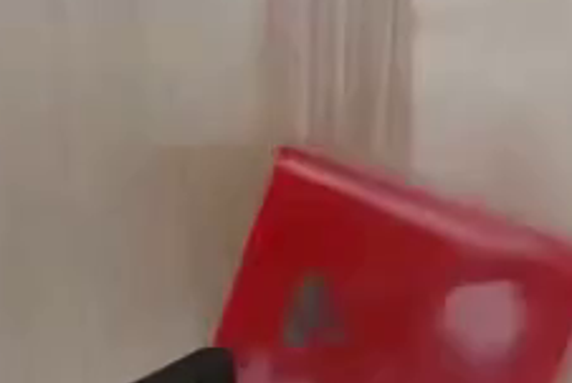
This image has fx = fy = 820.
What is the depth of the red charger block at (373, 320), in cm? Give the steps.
Actual size: about 5.5 cm
Edge pixels: (236, 274), (557, 382)
Size in pixels = sqrt((557 - 236)^2 + (382 - 274)^2) = 339 px
Distance from the camera = focal length * actual size / size in pixels = 820 * 5.5 / 339 = 13.3 cm
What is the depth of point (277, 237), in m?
0.126
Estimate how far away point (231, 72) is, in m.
0.142
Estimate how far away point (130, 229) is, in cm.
14.4
